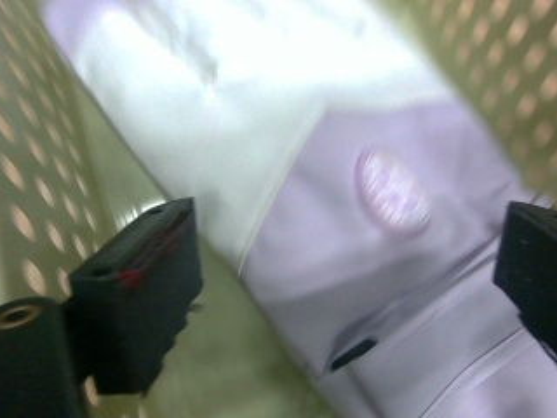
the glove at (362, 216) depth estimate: 9.9 centimetres
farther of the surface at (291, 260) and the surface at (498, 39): The surface at (498, 39)
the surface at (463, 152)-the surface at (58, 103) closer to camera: The surface at (463, 152)
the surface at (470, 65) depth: 19.1 centimetres
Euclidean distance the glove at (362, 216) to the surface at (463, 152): 4.8 centimetres
